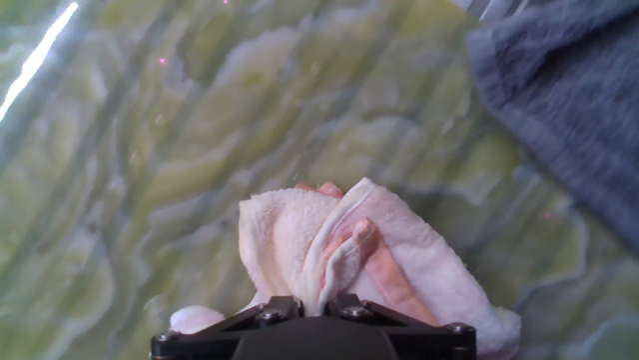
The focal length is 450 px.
> Estimate the real-world distance between the spot at pixel column 482, row 116 and the spot at pixel column 102, row 235. In centimetres, please. Round it.
Roughly 25 cm.
> Find the depth of the spot at pixel column 102, row 235. In centimetres, please. Round it.
Roughly 28 cm.
> Could you estimate how far the spot at pixel column 389, row 82 is from the camera, in centimetres? Round it.
Roughly 28 cm.
> How far from the camera would you say the spot at pixel column 614, row 113 is, in centimetres? Round it.
Roughly 28 cm.
> What is the distance between the camera and the spot at pixel column 103, row 221, in centimetres? Round it.
Roughly 28 cm.
> Could you estimate how far the spot at pixel column 394, row 26 is from the camera, in centimetres? Round it.
Roughly 28 cm.
> Straight-line distance, the spot at pixel column 394, row 26 to the spot at pixel column 604, row 88, in centimetres? Round it.
Roughly 13 cm.
> Guess how far the spot at pixel column 604, row 88 is from the lens. In centimetres, please. Round it.
Roughly 28 cm.
